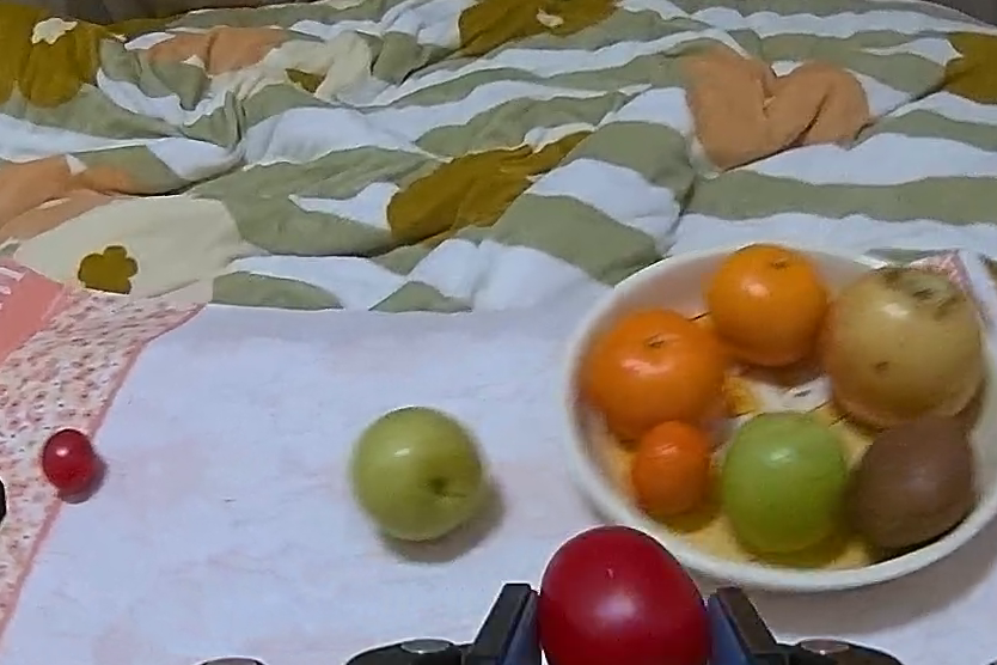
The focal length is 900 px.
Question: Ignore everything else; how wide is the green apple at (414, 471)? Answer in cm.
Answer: 5.4cm

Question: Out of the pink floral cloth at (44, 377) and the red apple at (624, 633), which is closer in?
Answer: the red apple

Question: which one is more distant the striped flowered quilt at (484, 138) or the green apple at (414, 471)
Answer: the striped flowered quilt

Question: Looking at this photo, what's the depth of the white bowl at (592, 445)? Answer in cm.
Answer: 36.8cm

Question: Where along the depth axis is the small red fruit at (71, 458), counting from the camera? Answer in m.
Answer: 0.379m

